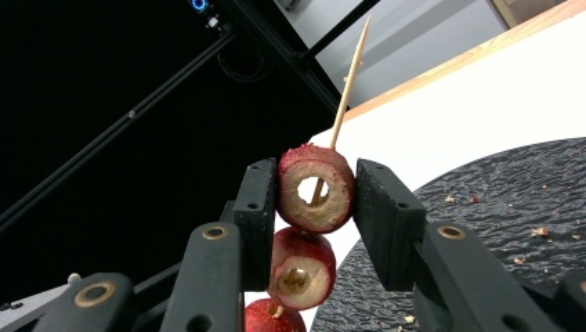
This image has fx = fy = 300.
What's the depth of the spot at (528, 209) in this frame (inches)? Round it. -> The depth of the spot at (528, 209) is 6 inches.
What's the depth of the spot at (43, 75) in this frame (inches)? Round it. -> The spot at (43, 75) lies at roughly 41 inches from the camera.
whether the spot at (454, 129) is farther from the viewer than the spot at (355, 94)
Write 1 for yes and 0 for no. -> 0
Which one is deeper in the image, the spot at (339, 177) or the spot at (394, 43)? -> In this photo, of the spot at (394, 43) and the spot at (339, 177), the more distant one is the spot at (394, 43).
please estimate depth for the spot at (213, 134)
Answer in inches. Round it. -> Measured from the camera, the spot at (213, 134) is 55 inches away.
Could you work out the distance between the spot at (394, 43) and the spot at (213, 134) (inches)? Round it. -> The estimated distance from the spot at (213, 134) to the spot at (394, 43) is 40 inches.
